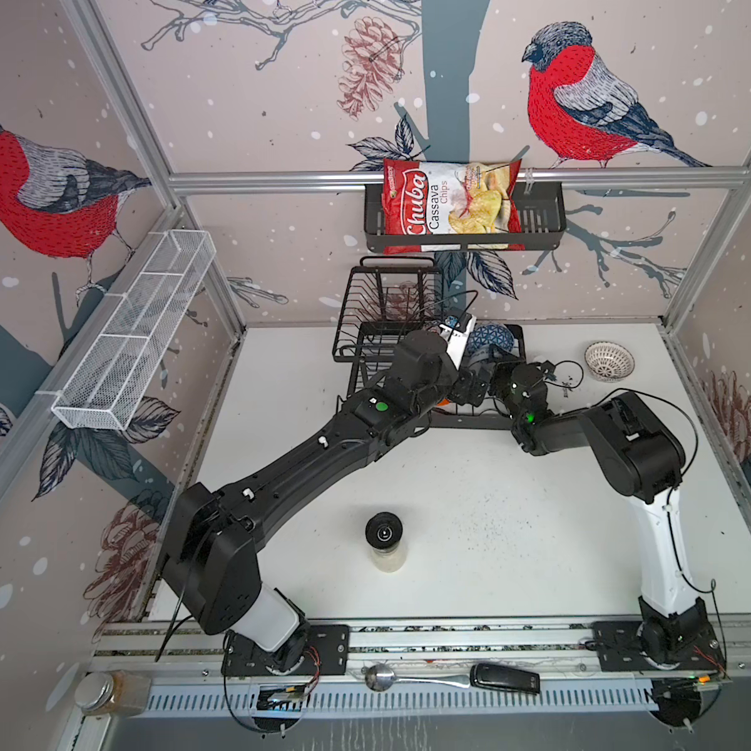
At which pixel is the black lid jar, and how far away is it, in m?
(383, 530), 0.761 m
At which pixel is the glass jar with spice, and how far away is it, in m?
(99, 693), 0.617 m
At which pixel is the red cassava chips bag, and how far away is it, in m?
(425, 206), 0.909 m
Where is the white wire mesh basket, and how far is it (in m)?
(102, 392), 0.711 m
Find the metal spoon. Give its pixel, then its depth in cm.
(377, 678), 69.6 cm
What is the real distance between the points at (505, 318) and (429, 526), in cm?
63.1
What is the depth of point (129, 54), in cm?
79.8
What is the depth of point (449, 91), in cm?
87.2
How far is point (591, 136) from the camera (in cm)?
93.0
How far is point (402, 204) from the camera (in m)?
0.910
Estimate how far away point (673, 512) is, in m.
0.612
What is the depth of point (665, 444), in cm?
60.8
